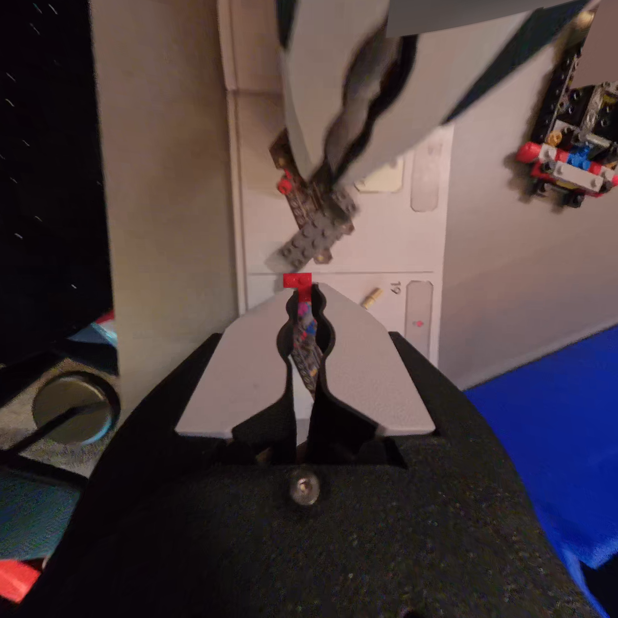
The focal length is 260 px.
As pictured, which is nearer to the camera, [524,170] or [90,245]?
[524,170]

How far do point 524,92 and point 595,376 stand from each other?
0.554ft

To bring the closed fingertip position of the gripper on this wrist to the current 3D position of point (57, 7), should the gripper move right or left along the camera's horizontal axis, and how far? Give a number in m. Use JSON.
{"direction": "left", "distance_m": 0.122}

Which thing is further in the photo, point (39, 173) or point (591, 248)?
point (591, 248)

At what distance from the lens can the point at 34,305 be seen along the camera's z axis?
19.6 cm

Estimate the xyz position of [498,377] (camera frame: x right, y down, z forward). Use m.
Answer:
(0.133, 0.048, 0.181)

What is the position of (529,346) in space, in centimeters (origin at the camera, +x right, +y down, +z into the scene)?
(15.5, 2.6, 18.1)

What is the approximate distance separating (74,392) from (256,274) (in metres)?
1.003

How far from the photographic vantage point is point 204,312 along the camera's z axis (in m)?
0.154

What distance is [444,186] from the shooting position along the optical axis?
0.156 metres

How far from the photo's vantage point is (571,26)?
0.150 m

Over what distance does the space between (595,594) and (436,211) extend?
25.7 centimetres

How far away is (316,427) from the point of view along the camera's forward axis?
0.169 meters

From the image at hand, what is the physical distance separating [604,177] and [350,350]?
0.654 feet

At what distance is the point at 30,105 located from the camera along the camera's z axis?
133 millimetres

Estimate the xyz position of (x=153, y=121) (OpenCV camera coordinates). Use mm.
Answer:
(-81, -98, 136)

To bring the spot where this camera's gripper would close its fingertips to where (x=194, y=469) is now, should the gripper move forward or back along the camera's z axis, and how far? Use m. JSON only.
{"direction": "back", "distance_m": 0.088}

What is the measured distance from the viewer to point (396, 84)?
99 millimetres

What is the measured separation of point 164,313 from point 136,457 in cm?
10.9

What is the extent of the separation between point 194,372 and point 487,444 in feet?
0.261

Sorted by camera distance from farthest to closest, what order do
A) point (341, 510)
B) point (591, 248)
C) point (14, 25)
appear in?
1. point (591, 248)
2. point (14, 25)
3. point (341, 510)

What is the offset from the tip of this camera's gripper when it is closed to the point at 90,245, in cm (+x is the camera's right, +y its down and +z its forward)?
(-15.3, -3.5, 3.9)

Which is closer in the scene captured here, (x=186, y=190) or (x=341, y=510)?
(x=341, y=510)

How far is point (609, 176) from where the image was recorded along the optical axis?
6.08 inches

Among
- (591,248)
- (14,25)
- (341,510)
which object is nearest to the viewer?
(341,510)

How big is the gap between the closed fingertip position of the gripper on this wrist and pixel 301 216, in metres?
0.044

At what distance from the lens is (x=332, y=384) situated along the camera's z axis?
0.075 meters
